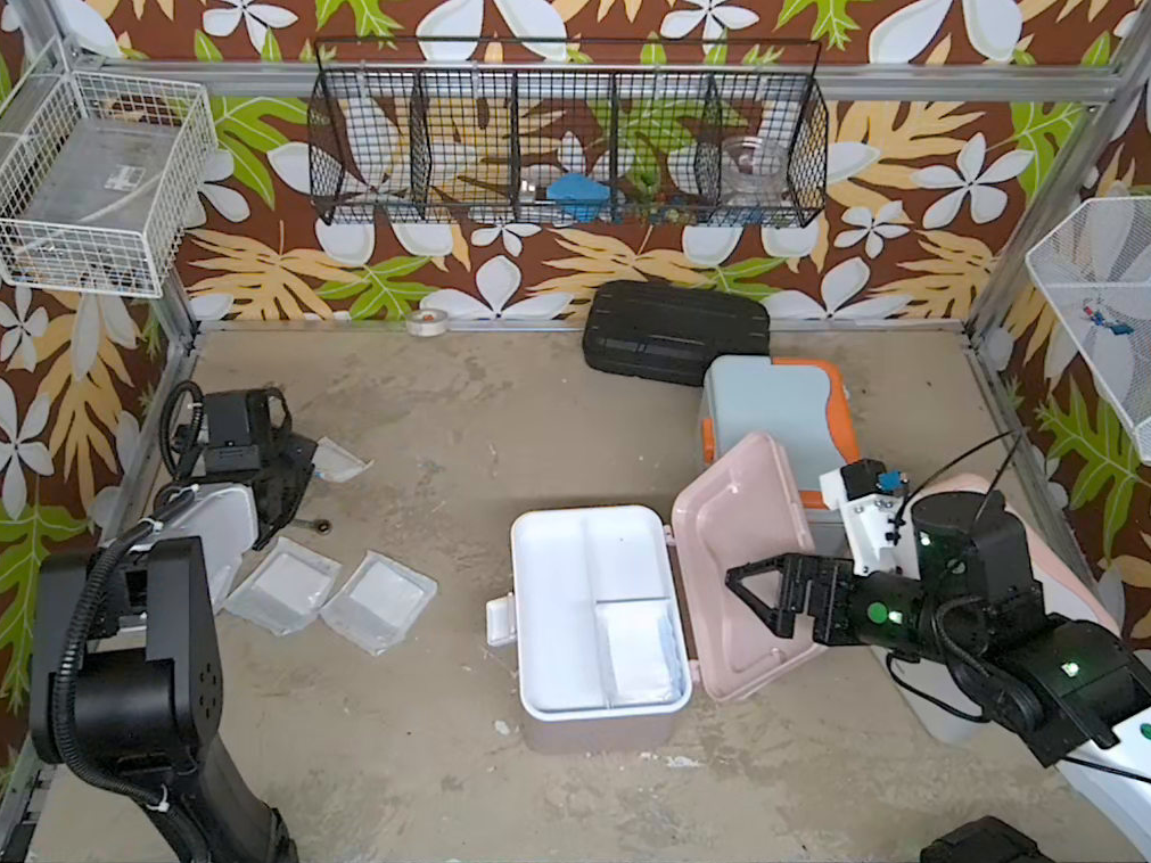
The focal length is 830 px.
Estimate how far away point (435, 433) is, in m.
1.122
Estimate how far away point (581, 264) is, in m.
1.188
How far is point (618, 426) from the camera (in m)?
1.139
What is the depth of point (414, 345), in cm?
121.5
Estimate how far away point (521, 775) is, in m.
0.842
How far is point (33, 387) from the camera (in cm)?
91.7
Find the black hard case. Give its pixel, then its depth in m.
(644, 329), 1.143 m
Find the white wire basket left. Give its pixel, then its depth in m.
(81, 194), 0.856 m
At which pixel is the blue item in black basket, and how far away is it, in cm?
(581, 196), 96.2 cm
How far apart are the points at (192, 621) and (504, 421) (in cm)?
66.3
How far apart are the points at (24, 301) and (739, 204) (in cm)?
80.8
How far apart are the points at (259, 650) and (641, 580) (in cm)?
42.8
